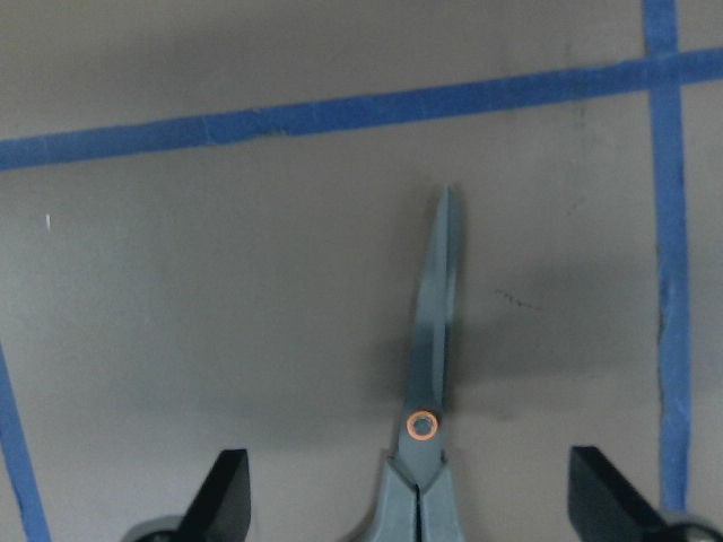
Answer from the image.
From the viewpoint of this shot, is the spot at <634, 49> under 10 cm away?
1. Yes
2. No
2
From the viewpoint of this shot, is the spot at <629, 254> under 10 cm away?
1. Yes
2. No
2
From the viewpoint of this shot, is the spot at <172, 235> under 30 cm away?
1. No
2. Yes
2
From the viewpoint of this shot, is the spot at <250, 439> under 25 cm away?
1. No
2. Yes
2
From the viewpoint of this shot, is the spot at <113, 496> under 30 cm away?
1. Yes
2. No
1
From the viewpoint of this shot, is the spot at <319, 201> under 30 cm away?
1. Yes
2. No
1
